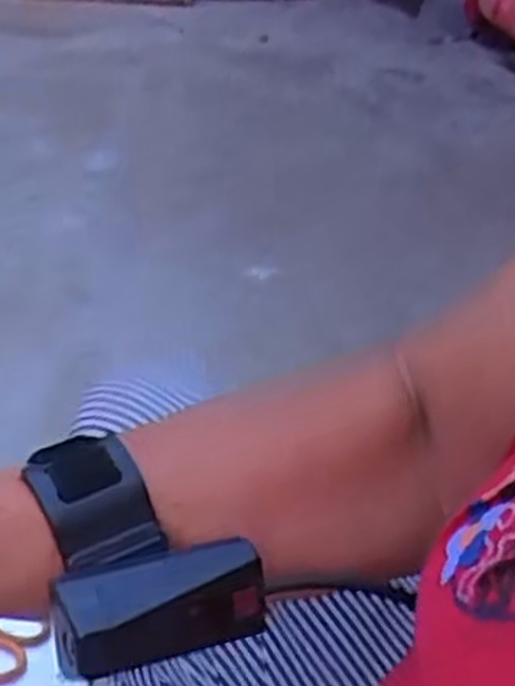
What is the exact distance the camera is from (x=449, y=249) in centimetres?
196.9

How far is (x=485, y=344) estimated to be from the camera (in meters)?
0.374

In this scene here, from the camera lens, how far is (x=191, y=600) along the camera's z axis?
31.2cm

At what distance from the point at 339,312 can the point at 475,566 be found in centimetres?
151.0

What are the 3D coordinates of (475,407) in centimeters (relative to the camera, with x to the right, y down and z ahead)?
(7.9, 2.4, 37.4)

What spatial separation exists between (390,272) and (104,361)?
1.988 ft

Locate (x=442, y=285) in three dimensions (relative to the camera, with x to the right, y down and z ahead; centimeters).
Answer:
(33.3, -10.1, 189.3)

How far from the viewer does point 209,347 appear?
1.628 metres

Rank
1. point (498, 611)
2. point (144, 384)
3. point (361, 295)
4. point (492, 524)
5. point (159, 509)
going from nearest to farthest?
point (498, 611), point (492, 524), point (159, 509), point (144, 384), point (361, 295)

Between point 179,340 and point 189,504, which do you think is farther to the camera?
point 179,340

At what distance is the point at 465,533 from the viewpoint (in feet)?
0.965

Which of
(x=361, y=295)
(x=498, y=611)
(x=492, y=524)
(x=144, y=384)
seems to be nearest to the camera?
(x=498, y=611)

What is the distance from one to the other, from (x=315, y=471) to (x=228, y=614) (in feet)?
0.223

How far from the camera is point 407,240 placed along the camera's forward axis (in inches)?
78.01

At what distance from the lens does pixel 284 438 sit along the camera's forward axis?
366 mm

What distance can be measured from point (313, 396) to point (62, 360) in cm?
118.1

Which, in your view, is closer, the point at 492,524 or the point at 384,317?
the point at 492,524

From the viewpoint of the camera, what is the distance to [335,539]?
1.210 ft

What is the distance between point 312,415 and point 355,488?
0.031 meters

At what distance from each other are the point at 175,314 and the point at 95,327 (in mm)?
132

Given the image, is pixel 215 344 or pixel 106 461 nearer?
pixel 106 461

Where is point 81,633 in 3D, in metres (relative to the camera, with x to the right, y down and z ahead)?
(-0.052, 0.086, 0.291)

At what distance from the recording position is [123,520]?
1.110 feet
